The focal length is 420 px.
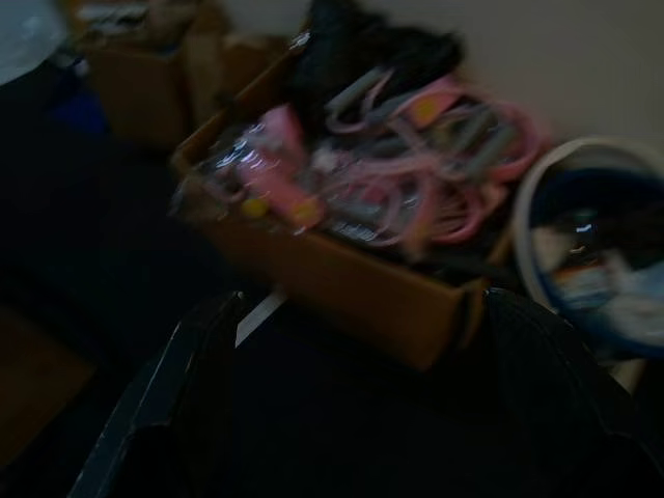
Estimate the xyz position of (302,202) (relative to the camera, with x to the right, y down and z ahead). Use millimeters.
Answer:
(-43, -61, 608)

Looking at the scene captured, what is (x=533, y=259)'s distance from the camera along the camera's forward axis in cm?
59.9

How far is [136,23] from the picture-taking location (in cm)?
94.9

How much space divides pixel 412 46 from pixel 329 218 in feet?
1.224

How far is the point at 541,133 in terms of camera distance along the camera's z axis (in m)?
0.648

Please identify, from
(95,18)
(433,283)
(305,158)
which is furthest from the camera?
(95,18)

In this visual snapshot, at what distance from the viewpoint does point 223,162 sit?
2.083ft

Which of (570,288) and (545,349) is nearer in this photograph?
(545,349)

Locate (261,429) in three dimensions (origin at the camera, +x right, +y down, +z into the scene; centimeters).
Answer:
(-13.1, 33.9, 78.3)

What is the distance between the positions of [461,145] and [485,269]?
19.2cm

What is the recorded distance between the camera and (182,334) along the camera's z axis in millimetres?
81

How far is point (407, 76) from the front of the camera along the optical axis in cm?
71.6

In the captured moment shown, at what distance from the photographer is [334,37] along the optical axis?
744 millimetres

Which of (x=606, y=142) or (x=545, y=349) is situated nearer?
(x=545, y=349)

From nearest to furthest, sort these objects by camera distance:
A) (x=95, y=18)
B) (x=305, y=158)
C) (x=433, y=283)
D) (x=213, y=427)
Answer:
(x=213, y=427) < (x=433, y=283) < (x=305, y=158) < (x=95, y=18)

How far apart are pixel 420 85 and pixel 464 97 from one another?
97 millimetres

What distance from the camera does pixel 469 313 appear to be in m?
0.597

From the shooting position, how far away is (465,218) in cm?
62.5

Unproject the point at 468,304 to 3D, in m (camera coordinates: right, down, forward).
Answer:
(0.186, 0.081, 0.582)

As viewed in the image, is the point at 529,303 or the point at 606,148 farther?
the point at 606,148

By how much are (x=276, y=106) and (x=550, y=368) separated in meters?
0.831

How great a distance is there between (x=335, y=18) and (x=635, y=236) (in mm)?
607

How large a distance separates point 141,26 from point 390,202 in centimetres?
74.9
